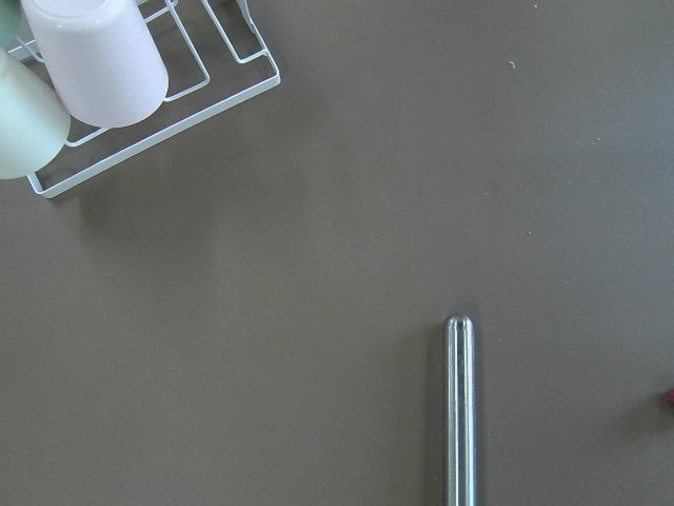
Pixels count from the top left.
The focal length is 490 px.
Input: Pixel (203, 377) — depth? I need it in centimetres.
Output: 39.7 centimetres.
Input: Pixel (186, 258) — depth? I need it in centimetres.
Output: 41.1 centimetres.
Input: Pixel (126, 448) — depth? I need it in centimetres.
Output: 38.8 centimetres.
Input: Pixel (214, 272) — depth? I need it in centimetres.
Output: 40.9 centimetres.
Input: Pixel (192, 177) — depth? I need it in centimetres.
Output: 42.1 centimetres.
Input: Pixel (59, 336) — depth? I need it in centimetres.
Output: 39.9 centimetres.
